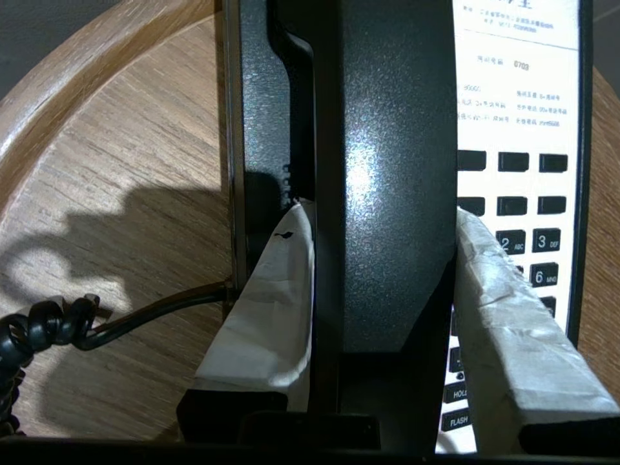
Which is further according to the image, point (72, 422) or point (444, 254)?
point (72, 422)

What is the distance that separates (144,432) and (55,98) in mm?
133

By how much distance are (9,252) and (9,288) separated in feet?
0.042

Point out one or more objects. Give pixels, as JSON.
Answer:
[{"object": "handset", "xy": [385, 194]}]

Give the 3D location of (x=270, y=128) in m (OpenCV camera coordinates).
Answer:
(-0.011, -0.031, 0.125)

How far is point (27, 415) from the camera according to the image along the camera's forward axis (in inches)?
6.27

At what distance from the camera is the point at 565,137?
0.139m

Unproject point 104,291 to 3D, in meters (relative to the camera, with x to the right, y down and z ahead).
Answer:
(-0.079, 0.023, 0.168)

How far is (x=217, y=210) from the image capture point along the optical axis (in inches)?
7.09

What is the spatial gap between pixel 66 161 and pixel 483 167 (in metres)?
0.150

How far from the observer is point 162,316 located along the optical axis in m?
0.173

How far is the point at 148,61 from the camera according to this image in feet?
0.566

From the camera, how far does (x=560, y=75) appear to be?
0.451ft

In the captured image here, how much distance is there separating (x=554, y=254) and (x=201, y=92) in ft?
0.494

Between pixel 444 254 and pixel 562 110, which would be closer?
pixel 444 254

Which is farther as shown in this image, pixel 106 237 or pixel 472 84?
pixel 106 237

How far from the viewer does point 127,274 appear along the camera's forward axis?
171 millimetres

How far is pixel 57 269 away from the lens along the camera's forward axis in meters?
0.163
